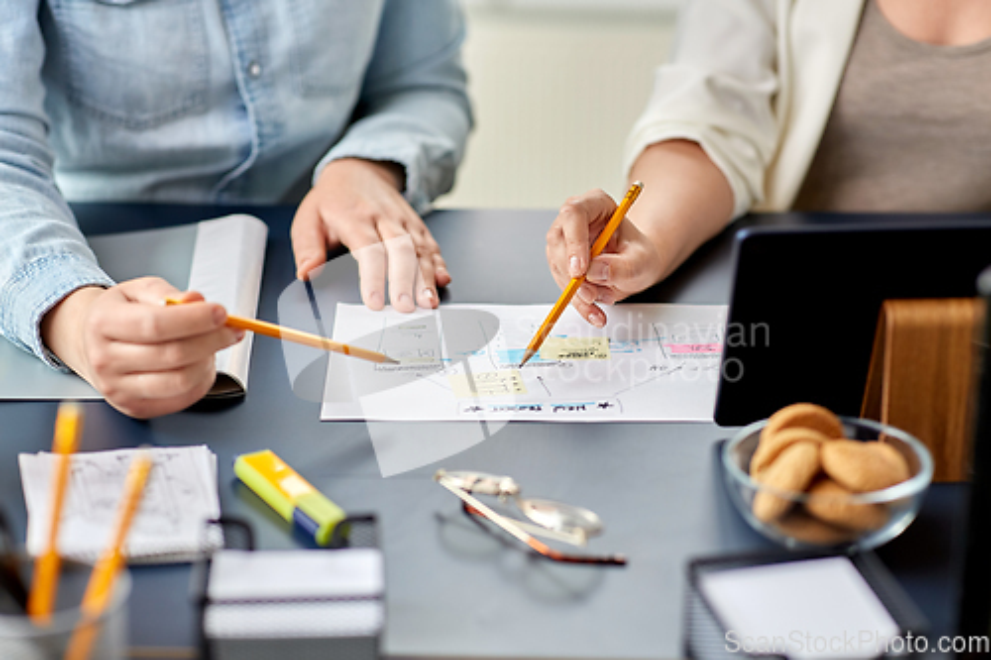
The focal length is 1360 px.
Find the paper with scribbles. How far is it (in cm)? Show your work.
Location: (532, 391)
Edge pixels: (330, 367), (718, 363)
Apparent span = sqrt((718 - 330)^2 + (367 - 363)^2) = 388 px
Actual span ≈ 30.0 cm
Distance = focal length * actual span / apparent span = 1360 * 30.0 / 388 = 105.2 cm
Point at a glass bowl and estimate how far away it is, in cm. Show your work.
Location: (813, 528)
Edge pixels: (730, 494), (924, 492)
Apparent span = sqrt((924 - 730)^2 + (494 - 492)^2) = 194 px
Actual span ≈ 11.7 cm
Distance = focal length * actual span / apparent span = 1360 * 11.7 / 194 = 82.0 cm
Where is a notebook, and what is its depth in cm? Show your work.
Location: (102, 498)
Edge pixels: (24, 500), (219, 506)
Apparent span = sqrt((219 - 24)^2 + (506 - 500)^2) = 195 px
Actual span ≈ 12.5 cm
Distance = focal length * actual span / apparent span = 1360 * 12.5 / 195 = 87.2 cm
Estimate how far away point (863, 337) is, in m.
0.906
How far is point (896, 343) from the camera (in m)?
0.889
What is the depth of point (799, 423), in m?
0.853
